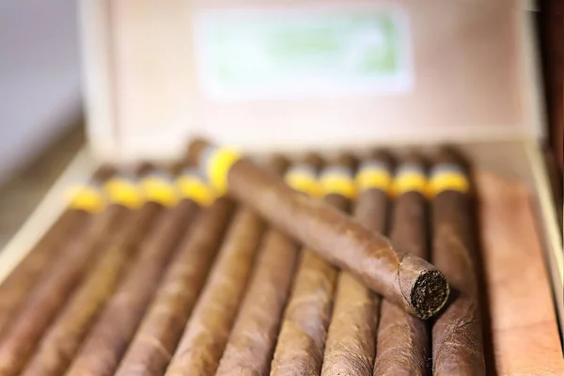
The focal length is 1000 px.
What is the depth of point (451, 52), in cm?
38.5
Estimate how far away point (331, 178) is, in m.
0.353
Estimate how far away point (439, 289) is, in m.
0.278
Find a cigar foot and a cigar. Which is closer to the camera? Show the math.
Cigar foot: at (422, 286), depth ~ 27.6 cm
Cigar: at (326, 231), depth ~ 30.7 cm
Depths: 27.6 < 30.7
Closer to the camera: cigar foot
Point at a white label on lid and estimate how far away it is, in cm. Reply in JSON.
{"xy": [302, 53], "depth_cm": 39.2}
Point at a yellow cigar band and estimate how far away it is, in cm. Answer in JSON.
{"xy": [221, 168], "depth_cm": 35.4}
